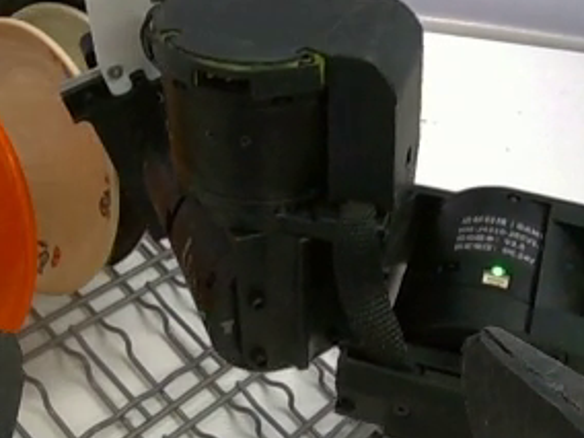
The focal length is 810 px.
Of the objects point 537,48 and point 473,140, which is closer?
point 473,140

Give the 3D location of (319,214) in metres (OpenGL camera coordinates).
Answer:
(0.008, 0.001, -0.226)

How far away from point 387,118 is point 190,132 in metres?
0.05

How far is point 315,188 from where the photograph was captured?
22.7cm

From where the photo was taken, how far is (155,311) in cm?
48.0

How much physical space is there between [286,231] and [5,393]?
10.8 centimetres

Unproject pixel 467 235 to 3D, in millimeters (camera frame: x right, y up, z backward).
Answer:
(55, -5, -251)

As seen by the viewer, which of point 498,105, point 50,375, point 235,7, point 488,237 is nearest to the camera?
point 235,7

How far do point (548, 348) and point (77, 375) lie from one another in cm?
29.4

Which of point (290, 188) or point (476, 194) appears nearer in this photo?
point (290, 188)

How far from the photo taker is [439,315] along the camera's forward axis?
0.23 m

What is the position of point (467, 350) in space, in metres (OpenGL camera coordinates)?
(0.033, -0.025, -0.150)

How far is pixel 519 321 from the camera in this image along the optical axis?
0.747 ft

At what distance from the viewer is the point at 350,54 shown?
0.650 ft

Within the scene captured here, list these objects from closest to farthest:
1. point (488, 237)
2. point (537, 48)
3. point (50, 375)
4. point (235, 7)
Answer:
point (235, 7), point (488, 237), point (50, 375), point (537, 48)

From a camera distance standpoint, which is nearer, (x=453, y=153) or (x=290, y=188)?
(x=290, y=188)

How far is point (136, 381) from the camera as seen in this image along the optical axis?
1.479ft

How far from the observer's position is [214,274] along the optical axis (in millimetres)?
253

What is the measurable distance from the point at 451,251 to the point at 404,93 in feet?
0.20

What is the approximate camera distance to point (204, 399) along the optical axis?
0.46 metres

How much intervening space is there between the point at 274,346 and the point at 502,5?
0.69m

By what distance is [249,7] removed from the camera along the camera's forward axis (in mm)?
219

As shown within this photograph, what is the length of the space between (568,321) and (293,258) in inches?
3.17
